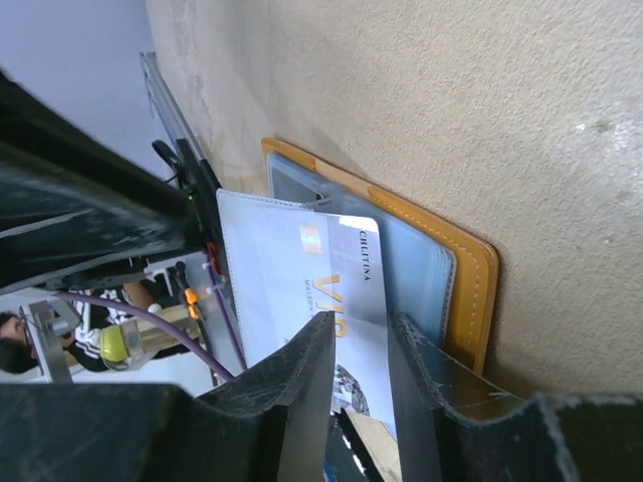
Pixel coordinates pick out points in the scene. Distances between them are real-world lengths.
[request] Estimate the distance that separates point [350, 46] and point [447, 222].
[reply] approx. 6.7 centimetres
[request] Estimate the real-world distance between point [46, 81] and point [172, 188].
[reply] approx. 50.8 centimetres
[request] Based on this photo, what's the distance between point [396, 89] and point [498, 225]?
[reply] approx. 5.0 centimetres
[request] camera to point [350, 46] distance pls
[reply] approx. 14.1 centimetres
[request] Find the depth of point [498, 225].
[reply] approx. 10.0 centimetres
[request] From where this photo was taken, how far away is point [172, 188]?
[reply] approx. 19.1 centimetres
